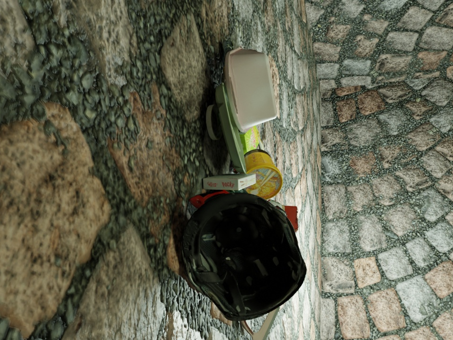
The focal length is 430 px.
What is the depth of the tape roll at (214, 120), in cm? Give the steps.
Edge pixels: (209, 105), (216, 140)
Real span parallel to the image plane: about 8.7 cm
Span in pixels = sqrt((216 - 209)^2 + (140 - 105)^2) = 36 px
Depth = focal length * real span / span in pixels = 430 * 8.7 / 36 = 103.9 cm
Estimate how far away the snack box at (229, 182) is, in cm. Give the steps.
Edge pixels: (202, 181), (256, 181)
Real span parallel to the image plane: about 12.9 cm
Span in pixels = 256 - 202 = 54 px
Depth = focal length * real span / span in pixels = 430 * 12.9 / 54 = 102.7 cm
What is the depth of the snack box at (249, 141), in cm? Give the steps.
Edge pixels: (250, 128), (255, 149)
Real span parallel to the image plane: about 6.5 cm
Span in pixels = sqrt((255 - 250)^2 + (149 - 128)^2) = 22 px
Depth = focal length * real span / span in pixels = 430 * 6.5 / 22 = 127.0 cm
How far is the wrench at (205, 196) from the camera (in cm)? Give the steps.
Edge pixels: (194, 207), (242, 190)
Real span parallel to the image plane: about 11.9 cm
Span in pixels = sqrt((242 - 194)^2 + (207 - 190)^2) = 51 px
Depth = focal length * real span / span in pixels = 430 * 11.9 / 51 = 100.3 cm
